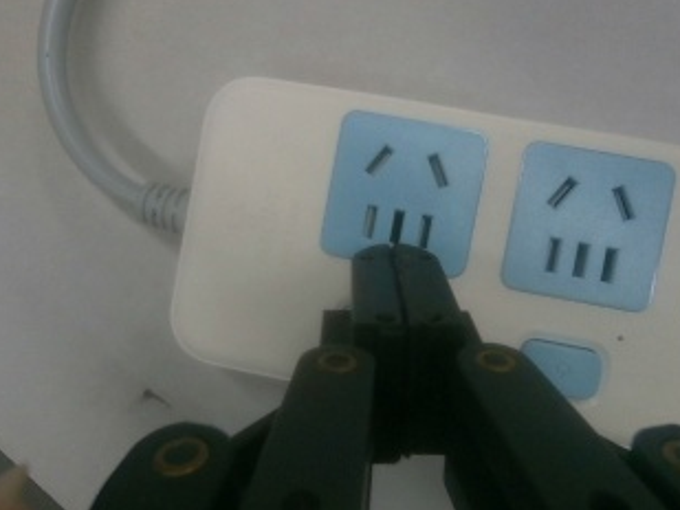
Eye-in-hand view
Seen from the camera, the point at x=584, y=154 lies at a depth of 0.105 meters.
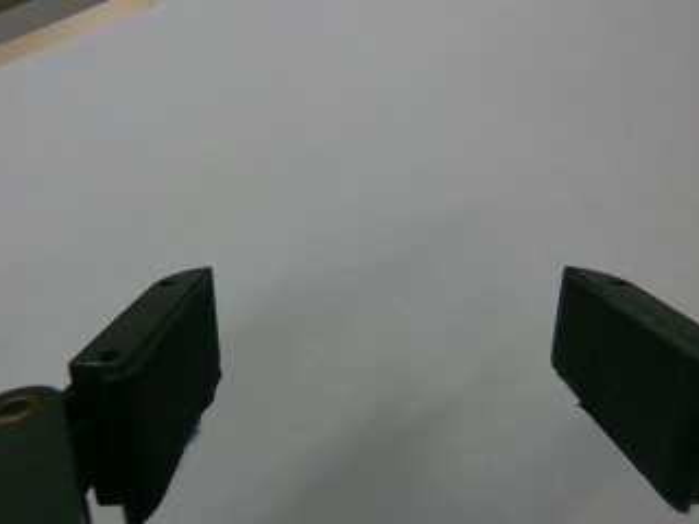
Seen from the camera, the point at x=507, y=70 lies at a depth of 0.230 meters.
